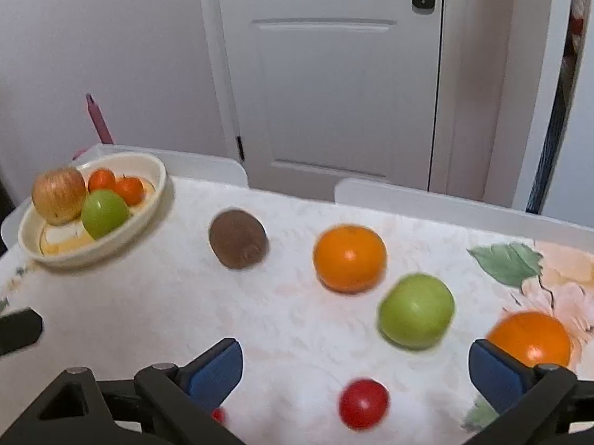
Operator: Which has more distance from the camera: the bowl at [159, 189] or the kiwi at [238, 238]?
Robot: The bowl sits farther back.
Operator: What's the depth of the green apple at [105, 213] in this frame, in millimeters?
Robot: 344 millimeters from the camera.
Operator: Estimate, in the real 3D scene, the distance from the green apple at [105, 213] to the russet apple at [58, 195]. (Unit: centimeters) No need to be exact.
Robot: Straight line: 9 centimeters.
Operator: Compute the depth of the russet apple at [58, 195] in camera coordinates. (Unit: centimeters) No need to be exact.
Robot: It's about 36 centimeters away.
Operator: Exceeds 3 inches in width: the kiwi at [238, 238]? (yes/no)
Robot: No.
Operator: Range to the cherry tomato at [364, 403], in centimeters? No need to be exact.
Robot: Estimated at 23 centimeters.
